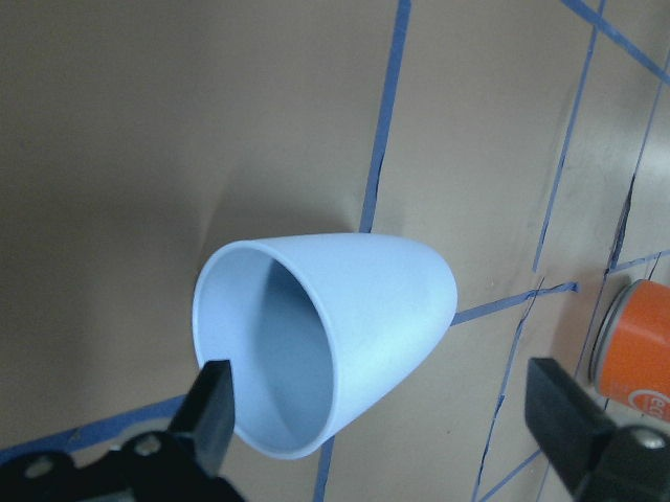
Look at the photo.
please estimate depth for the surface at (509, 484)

58.0 centimeters

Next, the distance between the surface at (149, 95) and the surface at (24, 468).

11.9 centimeters

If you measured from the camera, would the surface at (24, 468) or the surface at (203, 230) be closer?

the surface at (24, 468)

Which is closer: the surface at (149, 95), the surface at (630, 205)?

the surface at (149, 95)

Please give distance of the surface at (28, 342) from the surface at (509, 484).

57.3 centimeters

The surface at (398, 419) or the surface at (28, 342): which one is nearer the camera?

the surface at (28, 342)

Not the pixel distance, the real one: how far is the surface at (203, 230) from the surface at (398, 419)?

22.1 centimeters

